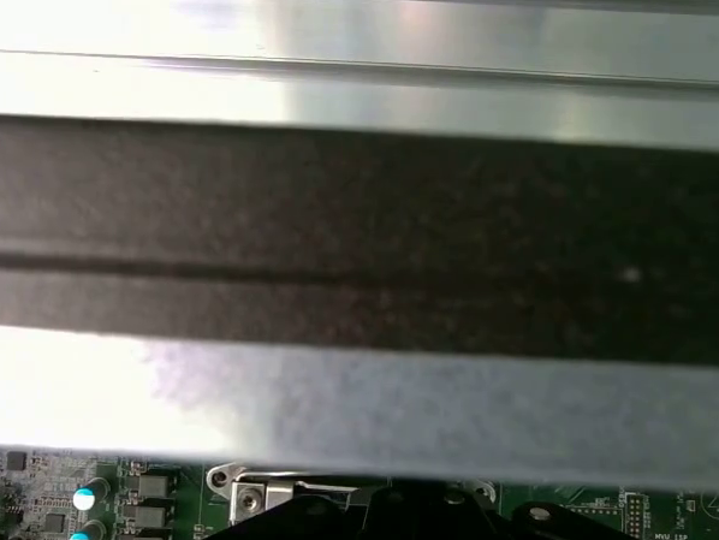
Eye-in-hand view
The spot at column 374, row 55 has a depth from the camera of 21 centimetres.
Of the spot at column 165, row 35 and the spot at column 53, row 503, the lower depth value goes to the spot at column 53, row 503.
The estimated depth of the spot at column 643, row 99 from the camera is 20 centimetres.
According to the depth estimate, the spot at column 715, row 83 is 20 centimetres from the camera.
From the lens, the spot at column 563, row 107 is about 21 centimetres away.
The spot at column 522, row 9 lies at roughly 21 centimetres from the camera.
